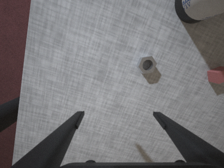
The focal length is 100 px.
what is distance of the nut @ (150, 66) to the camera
15.8 cm.

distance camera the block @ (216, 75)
15.7 cm.

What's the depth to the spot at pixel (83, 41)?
15.3 cm.

